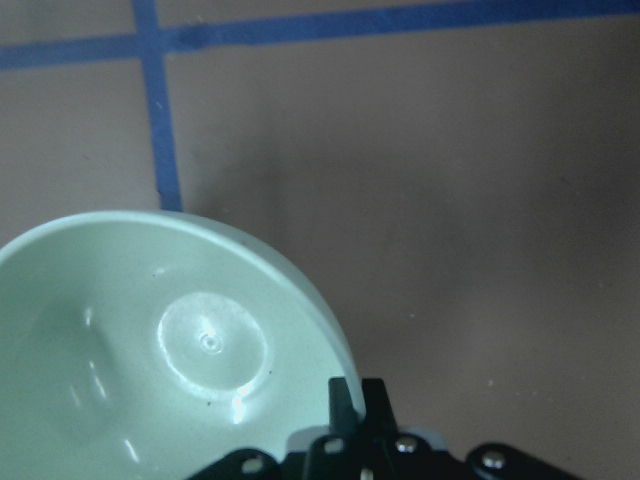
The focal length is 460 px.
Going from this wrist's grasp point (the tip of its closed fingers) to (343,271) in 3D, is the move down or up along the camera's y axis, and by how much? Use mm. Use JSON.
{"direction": "up", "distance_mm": 45}

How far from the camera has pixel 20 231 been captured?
213mm

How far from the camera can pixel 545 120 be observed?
0.183 meters

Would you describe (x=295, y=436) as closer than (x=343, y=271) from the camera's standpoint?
Yes

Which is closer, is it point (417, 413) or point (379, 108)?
point (379, 108)

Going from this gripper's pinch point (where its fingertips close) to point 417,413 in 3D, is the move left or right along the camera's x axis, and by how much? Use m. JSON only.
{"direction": "right", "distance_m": 0.032}

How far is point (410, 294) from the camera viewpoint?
0.668 ft

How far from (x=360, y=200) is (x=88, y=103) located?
4.84 inches

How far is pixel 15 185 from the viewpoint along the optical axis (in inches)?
8.17

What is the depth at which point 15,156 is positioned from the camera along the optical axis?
20.4cm

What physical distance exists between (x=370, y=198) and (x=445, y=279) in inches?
1.90

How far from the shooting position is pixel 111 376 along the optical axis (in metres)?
0.199

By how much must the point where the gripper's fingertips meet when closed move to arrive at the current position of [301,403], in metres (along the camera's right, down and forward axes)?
(-0.021, 0.008, 0.030)

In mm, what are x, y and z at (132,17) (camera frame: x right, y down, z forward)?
(-79, -89, 187)

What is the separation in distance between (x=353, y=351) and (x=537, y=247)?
0.092 metres

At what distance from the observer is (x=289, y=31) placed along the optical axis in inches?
7.23

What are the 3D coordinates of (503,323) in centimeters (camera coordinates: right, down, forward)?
(7.8, 3.8, 20.3)

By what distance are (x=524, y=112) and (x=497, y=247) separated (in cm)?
5.6

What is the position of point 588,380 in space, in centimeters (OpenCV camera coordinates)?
(11.7, 6.4, 20.6)

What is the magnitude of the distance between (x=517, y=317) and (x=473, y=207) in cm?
5.3

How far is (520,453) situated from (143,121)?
7.15 inches

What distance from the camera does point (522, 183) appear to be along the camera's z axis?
0.190 meters

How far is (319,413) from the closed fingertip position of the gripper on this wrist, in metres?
0.027

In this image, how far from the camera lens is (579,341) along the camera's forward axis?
0.202 meters
